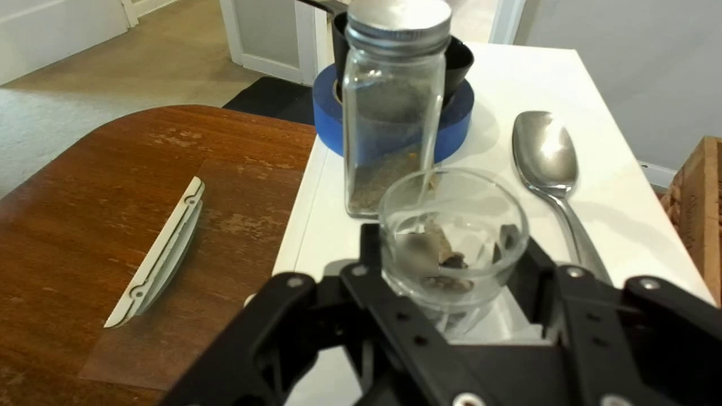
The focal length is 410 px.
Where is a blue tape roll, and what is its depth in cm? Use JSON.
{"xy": [454, 119], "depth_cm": 25.2}
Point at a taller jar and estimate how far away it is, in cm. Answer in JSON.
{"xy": [397, 29], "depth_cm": 15.4}
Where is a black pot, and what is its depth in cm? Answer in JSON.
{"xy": [459, 57], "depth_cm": 24.9}
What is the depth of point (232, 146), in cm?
59.6
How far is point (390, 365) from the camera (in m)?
0.089
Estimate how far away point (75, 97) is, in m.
2.044
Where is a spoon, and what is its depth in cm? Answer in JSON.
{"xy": [542, 147], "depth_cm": 24.7}
